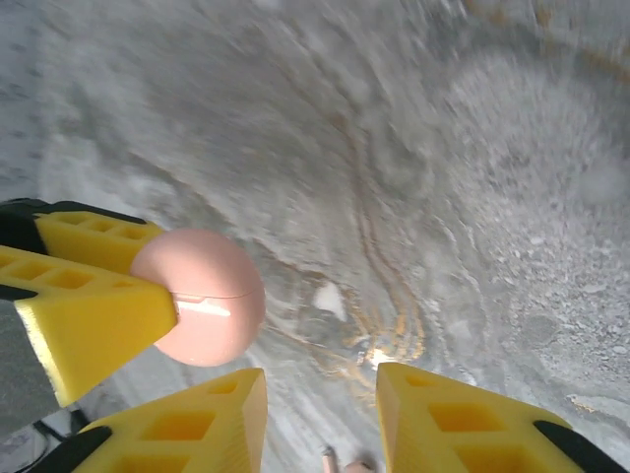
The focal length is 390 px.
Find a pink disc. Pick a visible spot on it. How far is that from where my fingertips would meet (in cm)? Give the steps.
Where the fingertips would meet: at (320, 382), depth ≈ 9.4 cm
Pink disc: at (211, 276), depth ≈ 11.9 cm
Forward = object depth - fingertip depth = 11.9 - 9.4 = 2.5 cm
Right of the fingertips ≈ -3.4 cm
Down from the fingertips ≈ -2.3 cm
Total distance = √(forward² + right² + down²) = √(2.5² + (-3.4)² + (-2.3)²) = 4.8 cm
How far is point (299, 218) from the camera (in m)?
0.214
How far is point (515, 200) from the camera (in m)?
0.141
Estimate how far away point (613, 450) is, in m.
0.127
